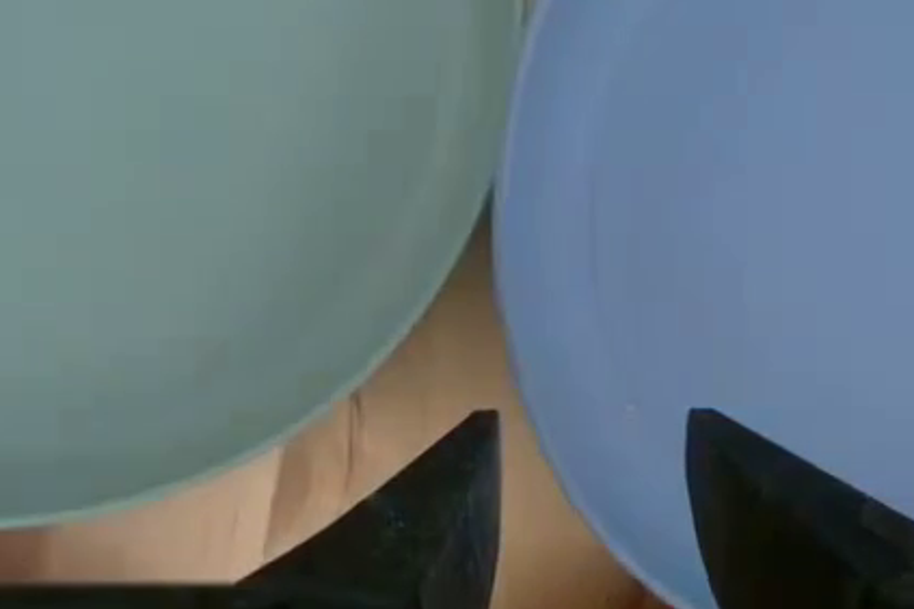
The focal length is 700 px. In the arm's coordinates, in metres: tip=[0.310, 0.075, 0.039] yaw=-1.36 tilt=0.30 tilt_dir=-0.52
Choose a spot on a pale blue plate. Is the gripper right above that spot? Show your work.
Pale blue plate: pixel (132, 182)
Going straight down, the gripper lands at: (543, 368)
Offset right in the picture ~ -0.084 m
Offset up in the picture ~ 0.039 m
Picture right, in the arm's axes = (cos(yaw), sin(yaw)) = (cos(-1.36), sin(-1.36)) = (0.209, -0.978)
Picture up, in the arm's axes = (-sin(yaw), cos(yaw)) = (0.978, 0.209)
Move = offset right * picture right + offset up * picture up = -0.084 * (0.209, -0.978) + 0.039 * (0.978, 0.209) = (0.021, 0.090) m
New position = tip + move = (0.310, 0.075) + (0.021, 0.090) = (0.331, 0.165) m
Distance to move = sqrt(0.021**2 + 0.090**2) = 0.092 m
Lined up (within 0.02 m)? 0.092 >= 0.02, so no
